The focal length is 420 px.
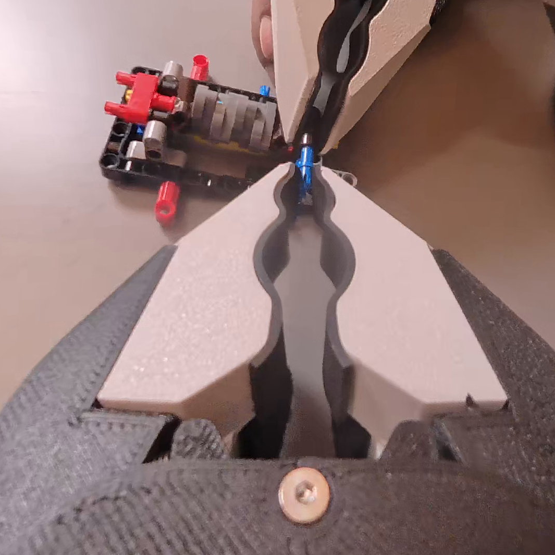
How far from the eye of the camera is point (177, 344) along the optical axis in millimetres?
78

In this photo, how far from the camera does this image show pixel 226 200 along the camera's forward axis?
0.591 feet

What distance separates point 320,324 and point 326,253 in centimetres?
6.8

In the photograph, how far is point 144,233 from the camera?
169 mm

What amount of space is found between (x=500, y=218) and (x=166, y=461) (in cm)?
19.5

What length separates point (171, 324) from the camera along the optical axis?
0.266 feet

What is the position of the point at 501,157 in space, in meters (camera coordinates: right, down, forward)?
(0.124, -0.066, 0.215)

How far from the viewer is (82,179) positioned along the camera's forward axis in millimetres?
172

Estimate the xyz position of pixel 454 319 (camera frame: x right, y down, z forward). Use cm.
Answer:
(3.3, 0.7, 7.8)

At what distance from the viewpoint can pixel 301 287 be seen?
6.83 inches

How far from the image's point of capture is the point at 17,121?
0.574 ft

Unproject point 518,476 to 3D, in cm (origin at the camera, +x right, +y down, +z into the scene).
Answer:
(3.2, 2.6, 5.9)

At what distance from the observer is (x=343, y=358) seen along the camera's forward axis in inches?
2.91

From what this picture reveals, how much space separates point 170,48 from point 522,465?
0.716 feet

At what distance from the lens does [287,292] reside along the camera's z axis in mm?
172
